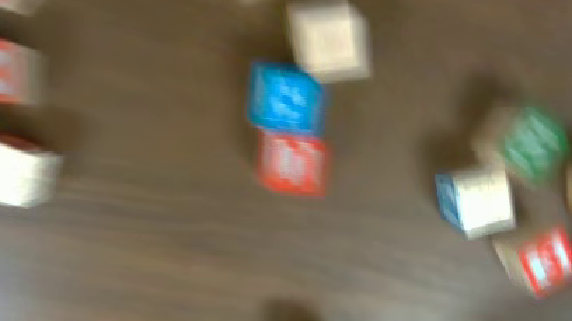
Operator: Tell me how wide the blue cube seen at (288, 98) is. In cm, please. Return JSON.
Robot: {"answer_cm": 3.9}
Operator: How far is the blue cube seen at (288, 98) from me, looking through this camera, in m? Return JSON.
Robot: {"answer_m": 0.236}
